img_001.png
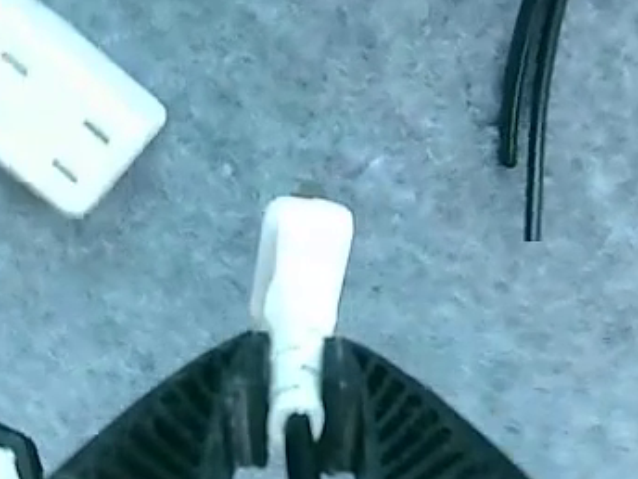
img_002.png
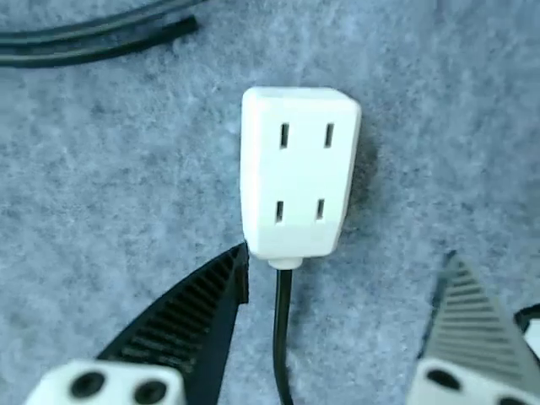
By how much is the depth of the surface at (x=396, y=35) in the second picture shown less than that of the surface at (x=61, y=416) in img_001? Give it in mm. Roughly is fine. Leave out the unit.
129
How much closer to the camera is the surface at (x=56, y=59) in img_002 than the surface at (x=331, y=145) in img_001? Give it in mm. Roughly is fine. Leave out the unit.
90
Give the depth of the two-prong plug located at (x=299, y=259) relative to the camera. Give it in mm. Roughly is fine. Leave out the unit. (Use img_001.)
140
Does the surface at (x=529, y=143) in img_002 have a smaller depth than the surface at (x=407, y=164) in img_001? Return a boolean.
True
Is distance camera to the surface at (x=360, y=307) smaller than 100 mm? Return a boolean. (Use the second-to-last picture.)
False
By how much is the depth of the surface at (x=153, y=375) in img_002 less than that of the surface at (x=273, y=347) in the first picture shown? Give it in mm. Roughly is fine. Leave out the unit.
60
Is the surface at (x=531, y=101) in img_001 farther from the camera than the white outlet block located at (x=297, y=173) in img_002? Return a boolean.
True
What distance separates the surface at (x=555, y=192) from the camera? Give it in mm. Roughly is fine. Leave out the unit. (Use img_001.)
202
